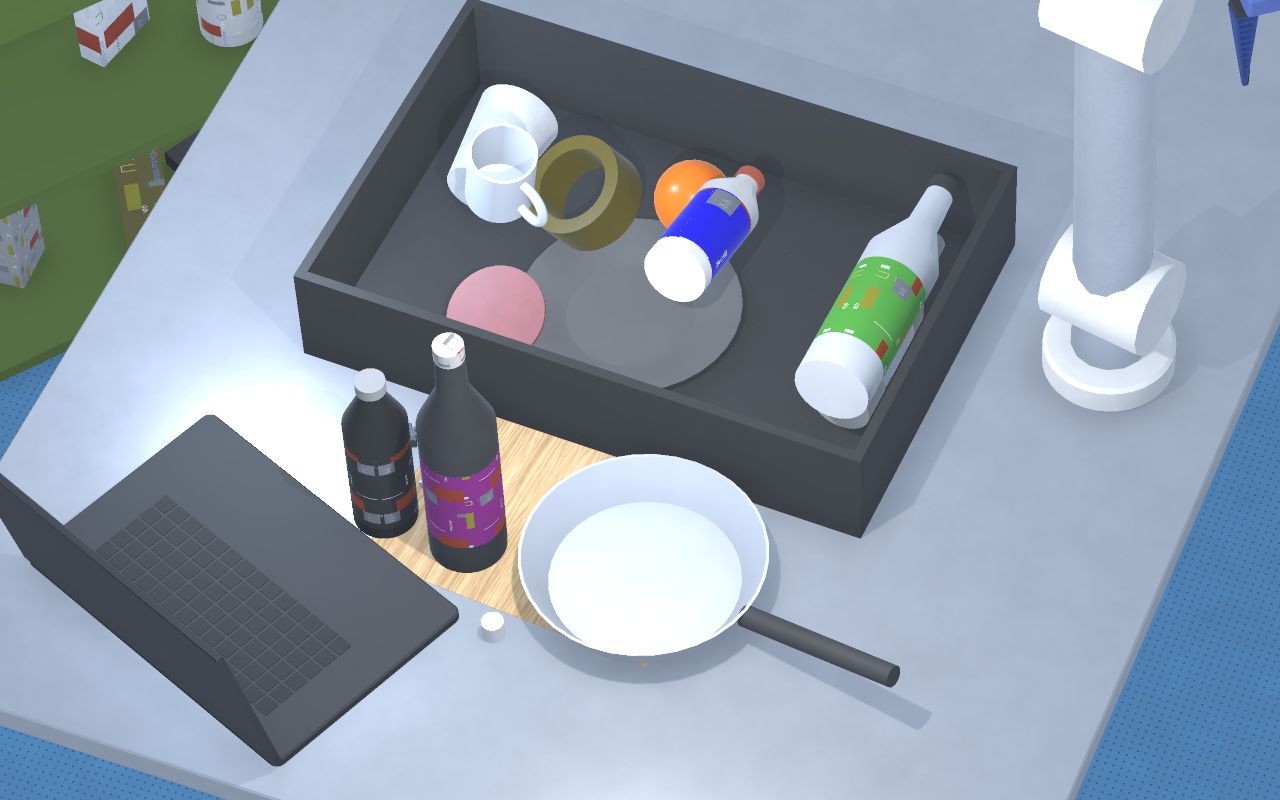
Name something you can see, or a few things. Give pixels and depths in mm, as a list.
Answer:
- mug (503, 175): 5265 mm
- bottle (876, 309): 5061 mm

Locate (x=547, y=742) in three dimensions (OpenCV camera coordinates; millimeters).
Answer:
(-87, 321, 4937)

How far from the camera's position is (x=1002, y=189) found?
5.182 metres

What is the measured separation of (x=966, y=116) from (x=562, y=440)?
580 mm

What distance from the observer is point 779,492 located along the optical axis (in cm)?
507.1

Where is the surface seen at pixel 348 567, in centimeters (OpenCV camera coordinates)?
(-28.0, 16.1, 505.8)

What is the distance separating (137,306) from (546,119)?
17.86 inches

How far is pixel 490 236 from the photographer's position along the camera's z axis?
5.322m

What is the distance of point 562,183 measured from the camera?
17.359ft

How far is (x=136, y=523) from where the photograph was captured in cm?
510.0

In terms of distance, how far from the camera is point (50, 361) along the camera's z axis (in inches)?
250.61

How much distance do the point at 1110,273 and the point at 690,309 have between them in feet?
1.499

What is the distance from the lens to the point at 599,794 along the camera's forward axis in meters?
4.898

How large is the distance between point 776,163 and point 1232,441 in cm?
108.3

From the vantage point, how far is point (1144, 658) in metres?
6.031
